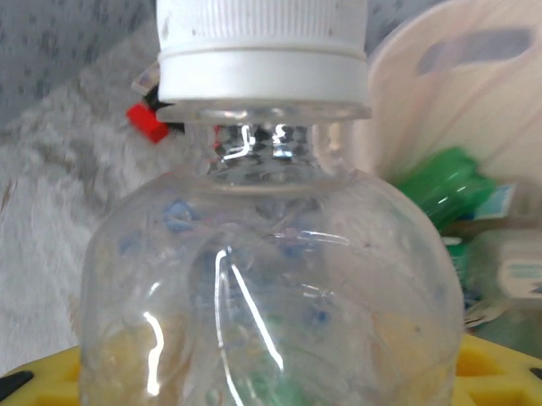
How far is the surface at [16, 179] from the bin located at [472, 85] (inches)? 23.1 inches.
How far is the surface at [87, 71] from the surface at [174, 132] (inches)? 8.8 inches.
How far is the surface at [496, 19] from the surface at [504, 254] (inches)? 6.9 inches.
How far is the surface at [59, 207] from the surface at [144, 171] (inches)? 4.9 inches.
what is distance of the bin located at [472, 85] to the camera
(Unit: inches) 10.6 inches.
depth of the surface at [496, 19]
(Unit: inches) 8.8 inches.
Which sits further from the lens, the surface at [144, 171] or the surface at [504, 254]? The surface at [144, 171].
